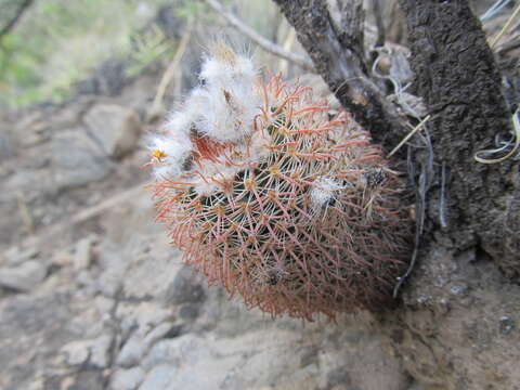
Looking through the camera, the white wool tuft @ column 225, row 99 is about 18cm away.
A straight line from the spot at pixel column 481, row 195 to the cactus crown @ column 278, row 195 would be 6cm long.
Seen from the camera, of the cactus crown and the spot at pixel column 412, row 219 the further one is the spot at pixel column 412, row 219.
The z-distance from the camera to the spot at pixel column 499, row 233 is 18cm.
The depth of the spot at pixel column 313, row 236 is 18cm.
